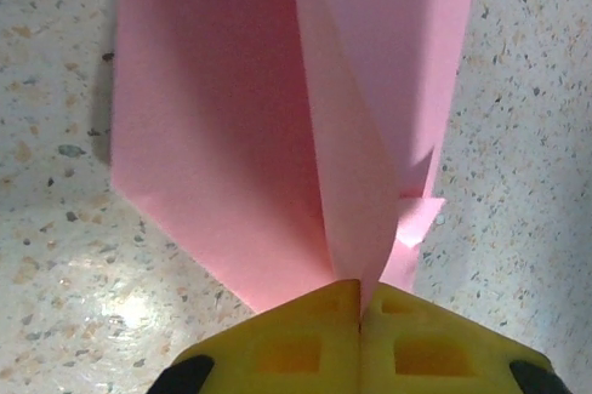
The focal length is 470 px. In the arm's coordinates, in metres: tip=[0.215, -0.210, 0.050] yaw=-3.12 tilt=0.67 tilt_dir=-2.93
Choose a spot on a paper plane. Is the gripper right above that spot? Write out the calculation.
Paper plane: pixel (365, 27)
Where the gripper would land: (261, 220)
Error right in the image ≈ 0.035 m
Error up in the image ≈ 0.047 m
Image right, in the arm's axes = (cos(yaw), sin(yaw)) = (cos(-3.12), sin(-3.12)) = (-1.000, -0.022)
Image up, in the arm's axes = (-sin(yaw), cos(yaw)) = (0.022, -1.000)
Move = error right × image right + error up × image up = 0.035 × (-1.000, -0.022) + 0.047 × (0.022, -1.000) = (-0.034, -0.048) m
New position = tip + move = (0.215, -0.210) + (-0.034, -0.048) = (0.181, -0.258) m
Distance to move = √((-0.034)² + (-0.048)²) = 0.059 m
Lined up (within 0.02 m)? 0.059 ≥ 0.02, so no
